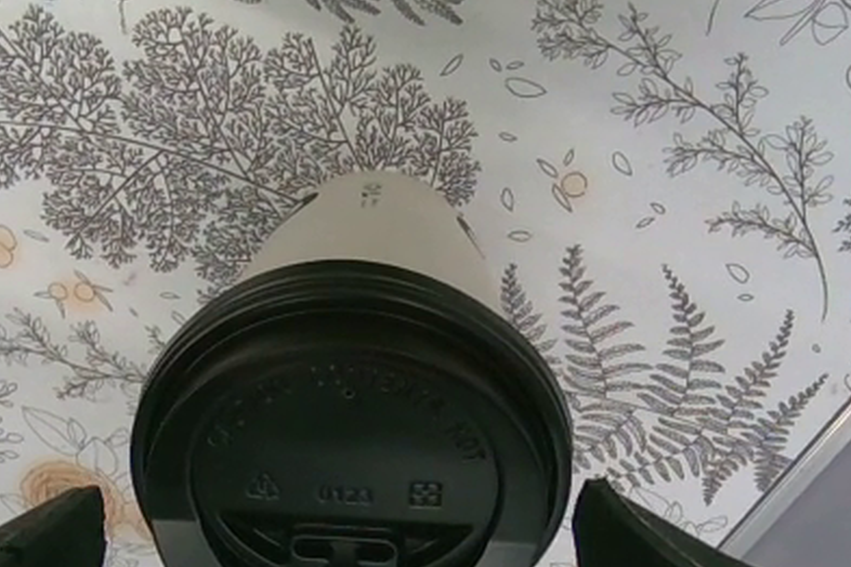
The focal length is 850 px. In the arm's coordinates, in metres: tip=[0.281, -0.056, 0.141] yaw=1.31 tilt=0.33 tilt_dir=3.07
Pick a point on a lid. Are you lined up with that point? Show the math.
Lid: at (354, 459)
Spot straight below the gripper: (344, 465)
Offset right in the image ≈ 0.002 m
Offset up in the image ≈ 0.001 m
Image right, in the arm's axes = (cos(yaw), sin(yaw)) = (cos(1.31), sin(1.31)) = (0.258, 0.966)
Image up, in the arm's axes = (-sin(yaw), cos(yaw)) = (-0.966, 0.258)
Move = offset right * image right + offset up * image up = 0.002 * (0.258, 0.966) + 0.001 * (-0.966, 0.258) = (0.000, 0.002) m
Goal = tip + move = (0.281, -0.056) + (0.000, 0.002) = (0.281, -0.054) m
Distance to move = sqrt(0.000^2 + 0.002^2) = 0.002 m
Lined up (within 0.02 m)? 0.002 < 0.02, so yes
